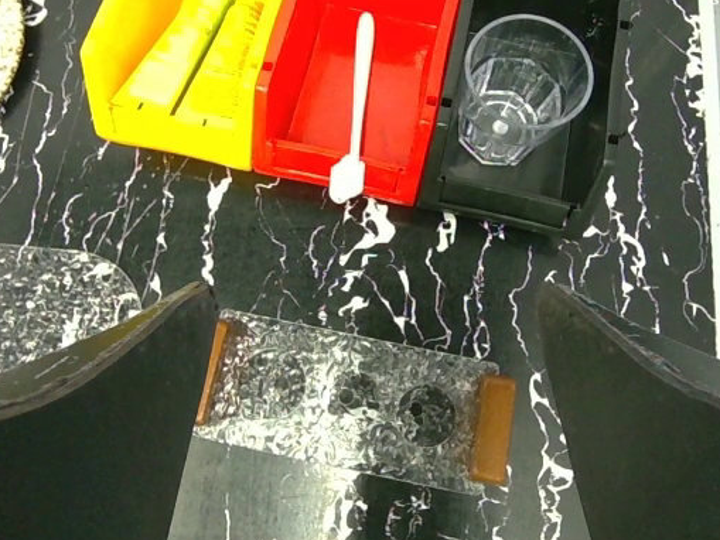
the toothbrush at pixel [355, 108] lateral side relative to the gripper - Left
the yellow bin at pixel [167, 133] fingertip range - 31cm
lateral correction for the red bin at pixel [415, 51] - 3cm right
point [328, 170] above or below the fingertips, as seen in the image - Above
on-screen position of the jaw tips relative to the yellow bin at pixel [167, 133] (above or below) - Below
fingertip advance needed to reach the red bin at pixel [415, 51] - 33cm
